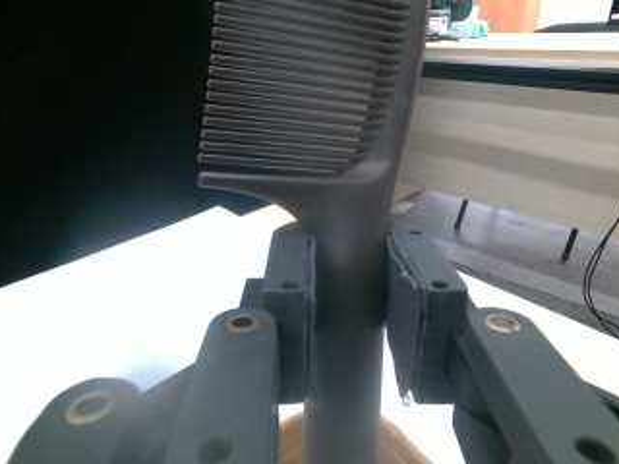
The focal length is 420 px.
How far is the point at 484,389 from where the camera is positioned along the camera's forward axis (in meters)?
0.06

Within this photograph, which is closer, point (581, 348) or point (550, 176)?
point (581, 348)

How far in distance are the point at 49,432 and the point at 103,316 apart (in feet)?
1.01

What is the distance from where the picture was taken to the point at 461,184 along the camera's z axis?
4.841 ft

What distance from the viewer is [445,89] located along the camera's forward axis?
1.38 metres

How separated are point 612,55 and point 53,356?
1204mm

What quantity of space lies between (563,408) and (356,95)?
2.64 inches

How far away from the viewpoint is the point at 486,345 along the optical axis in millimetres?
65

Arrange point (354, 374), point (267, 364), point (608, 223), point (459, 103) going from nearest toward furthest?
point (267, 364), point (354, 374), point (608, 223), point (459, 103)

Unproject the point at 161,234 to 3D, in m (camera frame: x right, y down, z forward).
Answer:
(-0.158, 0.003, 0.450)

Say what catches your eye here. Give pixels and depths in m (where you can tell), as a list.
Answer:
- comb (325, 116): 0.090 m
- cup (393, 445)

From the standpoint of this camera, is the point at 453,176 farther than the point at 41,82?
Yes

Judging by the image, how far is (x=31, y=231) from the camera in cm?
62.8

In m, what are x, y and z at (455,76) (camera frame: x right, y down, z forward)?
(0.338, -0.361, 0.968)

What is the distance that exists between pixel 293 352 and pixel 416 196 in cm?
221.0

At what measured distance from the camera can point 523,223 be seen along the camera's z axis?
1831 mm

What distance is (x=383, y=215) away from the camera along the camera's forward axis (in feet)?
0.31

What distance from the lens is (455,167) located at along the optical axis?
146.7 cm
